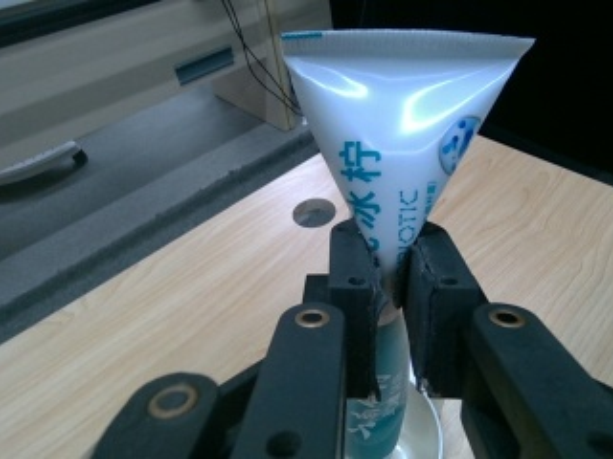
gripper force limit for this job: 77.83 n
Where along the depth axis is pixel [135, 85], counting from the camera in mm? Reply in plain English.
1316 millimetres or so.

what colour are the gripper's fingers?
they're black.

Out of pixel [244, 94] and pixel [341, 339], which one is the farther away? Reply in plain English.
Pixel [244, 94] is farther.

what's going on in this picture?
a black gripper is holding a mostly white squeeze tube with teal writing upside down over a light wood-look table, with a teal item and something round and white below it.

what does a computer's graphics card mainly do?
it mainly handles drawing images and video for the screen.

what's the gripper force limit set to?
it's set to 77.83 n.

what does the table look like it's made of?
it looks like wood or a wood-look laminate.

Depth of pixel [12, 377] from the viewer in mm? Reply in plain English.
377 millimetres or so.

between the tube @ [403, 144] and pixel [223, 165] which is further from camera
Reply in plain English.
That would be pixel [223, 165].

